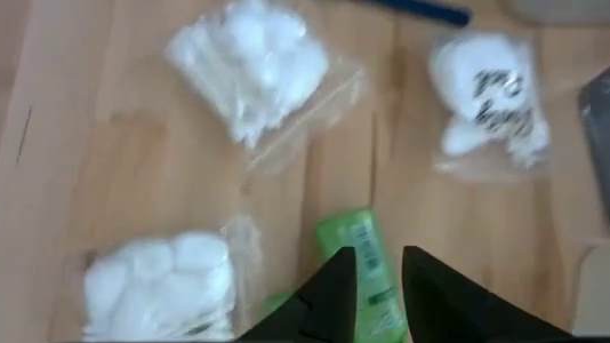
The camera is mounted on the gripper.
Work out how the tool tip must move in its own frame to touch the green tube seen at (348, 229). Left 1.2 centimeters, down 3.3 centimeters, forward 10.1 centimeters
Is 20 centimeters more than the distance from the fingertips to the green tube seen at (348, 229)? Yes
